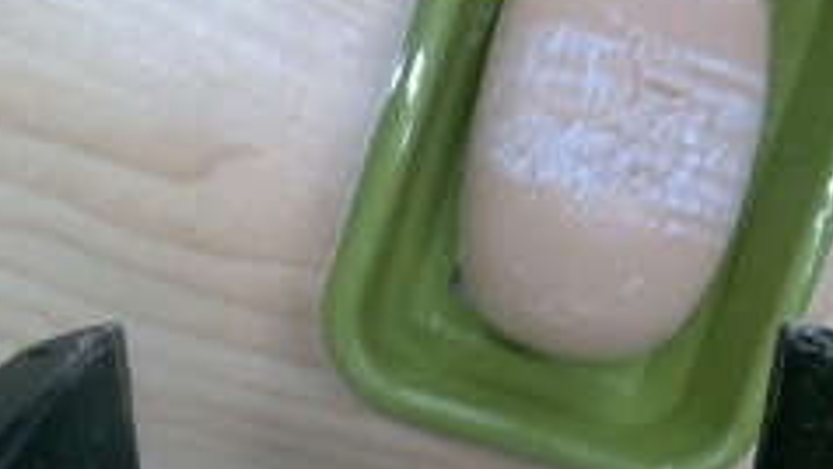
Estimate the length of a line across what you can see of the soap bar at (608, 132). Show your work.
Actual size ≈ 5.5 cm
Endpoints: (477, 100), (749, 168)
Size in pixels = √((749 - 477)² + (168 - 100)²) = 280 px
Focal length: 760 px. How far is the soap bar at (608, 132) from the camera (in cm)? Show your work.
Depth = focal length × actual size / size in pixels = 760 × 5.5 / 280 = 14.9 cm
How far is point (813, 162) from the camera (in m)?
0.164
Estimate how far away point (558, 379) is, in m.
0.178
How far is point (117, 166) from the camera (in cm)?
17.6
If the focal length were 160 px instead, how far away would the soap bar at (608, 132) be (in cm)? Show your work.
Depth = focal length × actual size / size in pixels = 160 × 5.5 / 280 = 3.1 cm
